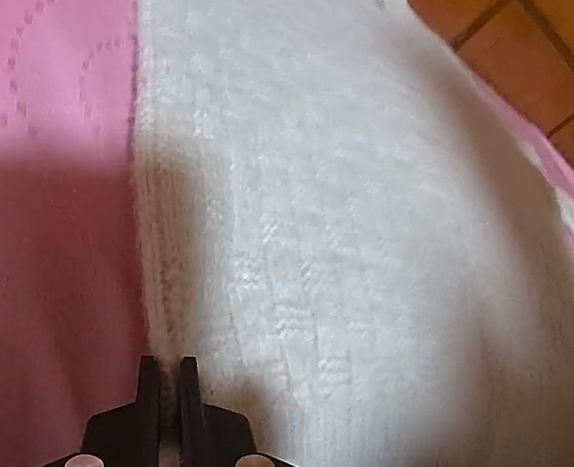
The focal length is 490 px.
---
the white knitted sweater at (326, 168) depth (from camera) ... 0.244 metres.
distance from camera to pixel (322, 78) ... 0.287 metres.
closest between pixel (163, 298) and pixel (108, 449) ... Pixel (108, 449).
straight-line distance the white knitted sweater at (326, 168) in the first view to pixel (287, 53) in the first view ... 0.082 metres.
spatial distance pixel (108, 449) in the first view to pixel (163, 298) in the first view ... 0.066 metres.
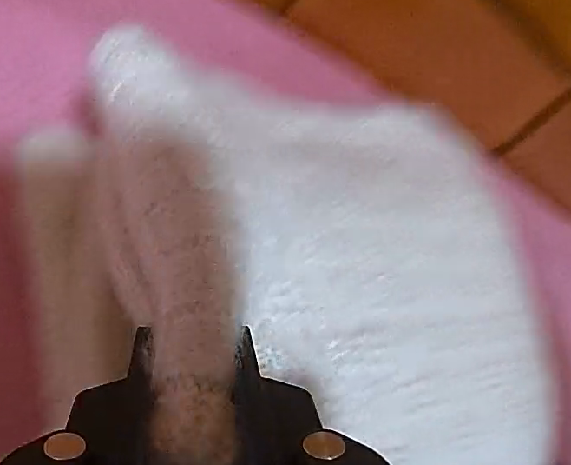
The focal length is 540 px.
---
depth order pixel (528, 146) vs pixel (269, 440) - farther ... Pixel (528, 146).
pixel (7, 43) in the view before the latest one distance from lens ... 0.163 metres.
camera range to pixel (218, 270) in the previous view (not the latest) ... 0.163 metres.
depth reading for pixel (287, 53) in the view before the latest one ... 0.277 metres.
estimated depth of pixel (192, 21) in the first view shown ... 0.234 metres.
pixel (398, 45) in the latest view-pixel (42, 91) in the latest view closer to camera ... Pixel (42, 91) in the latest view.
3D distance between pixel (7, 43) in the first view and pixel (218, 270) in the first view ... 0.124 metres.
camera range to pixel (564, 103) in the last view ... 0.624 metres.
